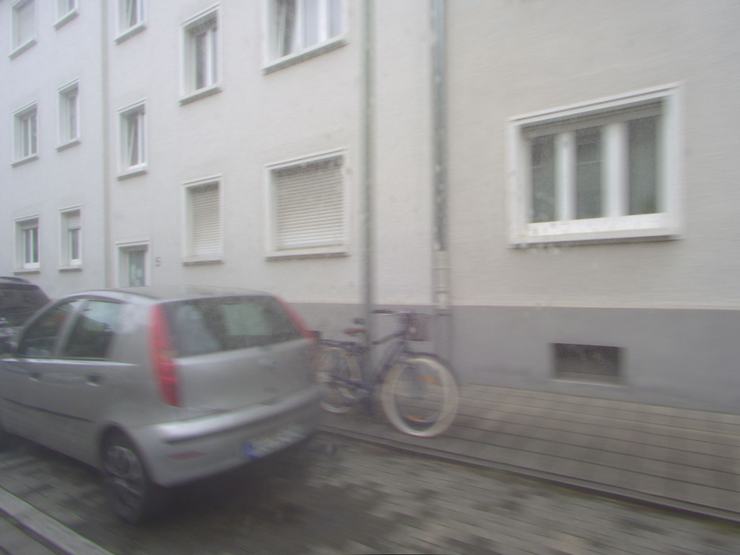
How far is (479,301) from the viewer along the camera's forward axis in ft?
19.5

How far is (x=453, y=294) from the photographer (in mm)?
6165

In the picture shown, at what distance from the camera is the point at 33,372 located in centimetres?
381

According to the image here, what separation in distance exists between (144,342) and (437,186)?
14.1 ft

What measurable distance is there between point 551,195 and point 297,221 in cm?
413

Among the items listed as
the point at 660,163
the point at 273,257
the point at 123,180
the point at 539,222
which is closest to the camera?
the point at 660,163

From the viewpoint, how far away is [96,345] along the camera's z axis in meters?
3.71

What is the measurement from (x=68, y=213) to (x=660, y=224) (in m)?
13.8

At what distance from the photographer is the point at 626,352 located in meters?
4.83

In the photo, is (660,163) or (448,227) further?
(448,227)

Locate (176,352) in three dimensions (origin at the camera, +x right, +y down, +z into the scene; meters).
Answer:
(-1.25, 0.47, 3.04)

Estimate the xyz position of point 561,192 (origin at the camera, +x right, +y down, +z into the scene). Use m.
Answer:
(2.38, -1.02, 5.51)

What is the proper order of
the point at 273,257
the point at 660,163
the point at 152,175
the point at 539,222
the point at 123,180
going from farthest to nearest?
the point at 123,180 > the point at 152,175 > the point at 273,257 > the point at 539,222 > the point at 660,163

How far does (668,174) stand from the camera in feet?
16.0

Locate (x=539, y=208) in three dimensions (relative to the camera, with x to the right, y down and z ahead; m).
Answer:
(2.26, -0.88, 5.92)

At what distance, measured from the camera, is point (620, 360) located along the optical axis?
5.10 m

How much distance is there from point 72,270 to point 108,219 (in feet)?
6.58

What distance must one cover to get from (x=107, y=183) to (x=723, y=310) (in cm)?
1233

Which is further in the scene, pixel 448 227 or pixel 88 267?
pixel 88 267

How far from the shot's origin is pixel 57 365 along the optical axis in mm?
3494

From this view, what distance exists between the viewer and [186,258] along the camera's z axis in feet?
30.5

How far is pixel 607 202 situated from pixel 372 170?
2.97 m

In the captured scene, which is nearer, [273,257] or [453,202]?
[453,202]
